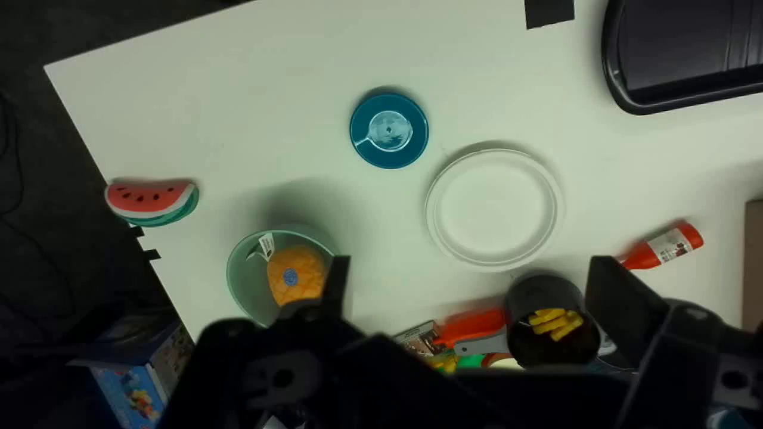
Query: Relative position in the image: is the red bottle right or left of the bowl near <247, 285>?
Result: right
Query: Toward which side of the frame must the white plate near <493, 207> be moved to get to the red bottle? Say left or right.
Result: right
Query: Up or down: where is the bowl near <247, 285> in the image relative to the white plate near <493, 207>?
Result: down
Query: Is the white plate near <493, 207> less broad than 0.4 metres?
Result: yes
